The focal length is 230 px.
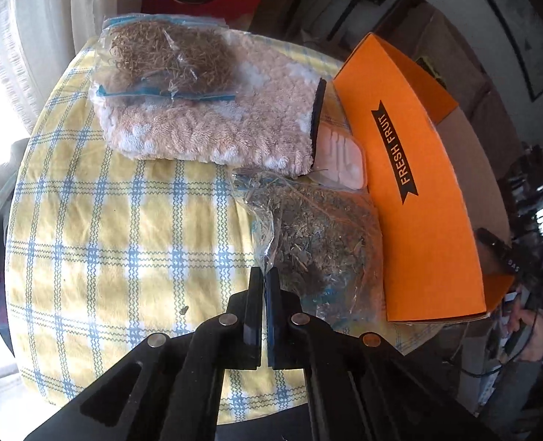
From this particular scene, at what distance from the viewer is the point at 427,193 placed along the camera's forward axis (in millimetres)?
140

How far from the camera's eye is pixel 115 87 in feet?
0.362

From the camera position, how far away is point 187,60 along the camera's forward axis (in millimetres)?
134

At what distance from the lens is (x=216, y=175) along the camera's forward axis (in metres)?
0.155

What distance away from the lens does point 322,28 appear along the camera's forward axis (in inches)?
29.31

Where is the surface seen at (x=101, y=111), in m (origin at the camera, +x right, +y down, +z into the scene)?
(-0.116, -0.075, 0.112)

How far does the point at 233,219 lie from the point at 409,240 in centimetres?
13.6

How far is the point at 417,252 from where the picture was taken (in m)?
0.148

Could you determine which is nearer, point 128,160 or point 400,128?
point 128,160

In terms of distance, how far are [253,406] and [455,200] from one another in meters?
0.189

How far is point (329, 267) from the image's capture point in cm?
14.3

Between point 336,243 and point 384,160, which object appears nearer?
point 336,243

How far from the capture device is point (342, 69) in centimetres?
23.6

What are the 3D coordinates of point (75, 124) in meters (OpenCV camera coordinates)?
(-0.161, -0.079, 0.124)

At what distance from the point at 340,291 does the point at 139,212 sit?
14.2 cm
